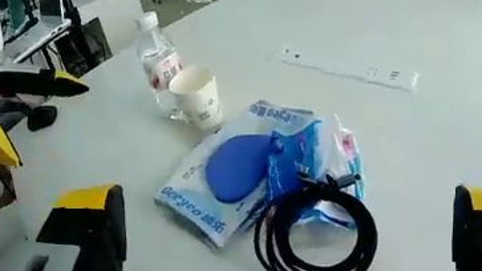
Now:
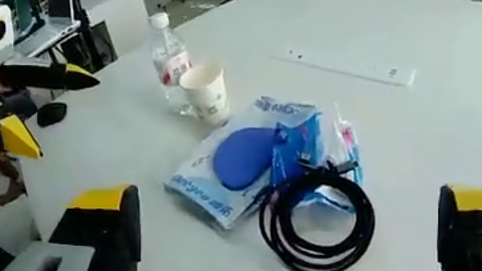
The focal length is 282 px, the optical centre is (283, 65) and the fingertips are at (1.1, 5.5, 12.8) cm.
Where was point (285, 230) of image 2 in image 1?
[282, 250]
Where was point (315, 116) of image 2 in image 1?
[313, 124]
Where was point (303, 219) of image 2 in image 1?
[301, 236]
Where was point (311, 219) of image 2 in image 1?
[309, 235]
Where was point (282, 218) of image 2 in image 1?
[278, 237]
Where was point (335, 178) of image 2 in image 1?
[335, 193]
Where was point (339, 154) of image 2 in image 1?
[339, 167]
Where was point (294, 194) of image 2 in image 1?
[291, 211]
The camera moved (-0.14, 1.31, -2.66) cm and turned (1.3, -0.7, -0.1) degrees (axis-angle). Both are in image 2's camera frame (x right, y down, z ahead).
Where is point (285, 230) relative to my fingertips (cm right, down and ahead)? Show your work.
Match in image 1: (282, 250)
Lens distortion: too large to triangulate
Estimated depth ≈ 24.6 cm
Right of the camera ≈ 0.2 cm
Down from the camera ≈ 16.4 cm
Offset = (right, down, depth) - fingertips = (0.2, 16.4, 24.6) - (1.1, 5.5, 12.8) = (-0.9, 10.9, 11.8) cm
Between the fingers? no
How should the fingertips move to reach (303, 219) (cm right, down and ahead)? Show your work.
Match in image 1: (301, 236)
Lens distortion: too large to triangulate
Estimated depth ≈ 28.2 cm
Right of the camera ≈ 2.3 cm
Down from the camera ≈ 17.3 cm
Offset = (right, down, depth) - fingertips = (2.3, 17.3, 28.2) - (1.1, 5.5, 12.8) = (1.2, 11.8, 15.4) cm
Between the fingers? no
